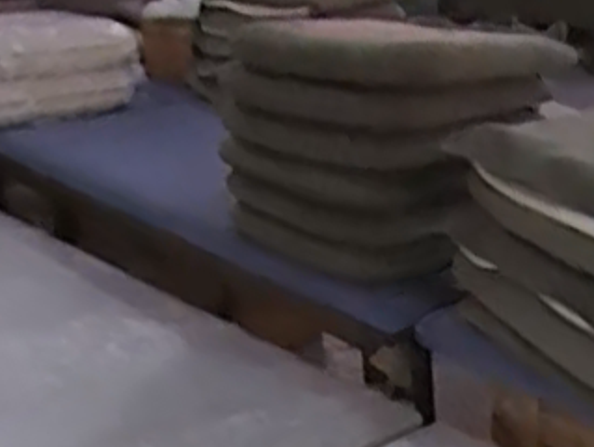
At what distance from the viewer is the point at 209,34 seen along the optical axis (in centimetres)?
287.4

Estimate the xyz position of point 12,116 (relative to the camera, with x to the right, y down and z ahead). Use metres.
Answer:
(-0.709, -0.268, 2.858)

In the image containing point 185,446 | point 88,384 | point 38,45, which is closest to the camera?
point 185,446

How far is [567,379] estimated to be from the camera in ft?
4.840

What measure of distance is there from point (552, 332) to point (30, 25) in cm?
172.9

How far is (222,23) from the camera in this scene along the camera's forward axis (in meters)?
2.863

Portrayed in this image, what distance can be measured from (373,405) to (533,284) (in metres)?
0.363

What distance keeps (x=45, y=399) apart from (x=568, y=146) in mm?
858

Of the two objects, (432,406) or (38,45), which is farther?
(38,45)

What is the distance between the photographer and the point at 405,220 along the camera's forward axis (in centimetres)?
167.0

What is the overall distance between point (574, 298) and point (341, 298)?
464 millimetres

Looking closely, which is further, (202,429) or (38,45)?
(38,45)

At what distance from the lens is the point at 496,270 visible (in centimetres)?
152.6

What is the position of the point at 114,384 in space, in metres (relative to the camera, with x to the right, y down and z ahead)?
(-0.277, 0.246, 1.745)

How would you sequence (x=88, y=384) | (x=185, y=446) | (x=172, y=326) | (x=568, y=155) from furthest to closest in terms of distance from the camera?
(x=172, y=326), (x=88, y=384), (x=185, y=446), (x=568, y=155)

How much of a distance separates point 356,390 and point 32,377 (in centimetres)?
50.5

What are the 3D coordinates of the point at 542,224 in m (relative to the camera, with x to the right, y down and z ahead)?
(0.311, 0.001, 1.397)

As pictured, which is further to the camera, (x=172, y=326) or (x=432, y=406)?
(x=172, y=326)

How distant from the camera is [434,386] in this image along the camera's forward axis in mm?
1687

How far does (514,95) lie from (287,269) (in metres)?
0.473

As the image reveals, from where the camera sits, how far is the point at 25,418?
167.9 centimetres

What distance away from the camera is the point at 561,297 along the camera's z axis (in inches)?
55.05

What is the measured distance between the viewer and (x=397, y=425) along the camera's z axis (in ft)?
5.350
